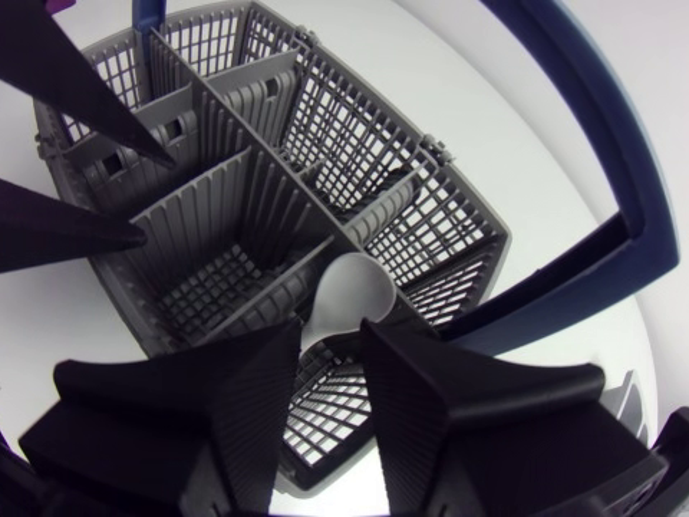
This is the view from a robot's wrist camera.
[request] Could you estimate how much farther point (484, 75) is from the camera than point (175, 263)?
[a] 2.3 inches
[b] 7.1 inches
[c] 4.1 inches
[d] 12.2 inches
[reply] d
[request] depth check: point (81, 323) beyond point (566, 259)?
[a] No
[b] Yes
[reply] b
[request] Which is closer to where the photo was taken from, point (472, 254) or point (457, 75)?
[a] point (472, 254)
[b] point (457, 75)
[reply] a
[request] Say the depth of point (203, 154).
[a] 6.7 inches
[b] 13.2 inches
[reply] a
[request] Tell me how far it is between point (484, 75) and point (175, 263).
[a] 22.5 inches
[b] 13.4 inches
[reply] a
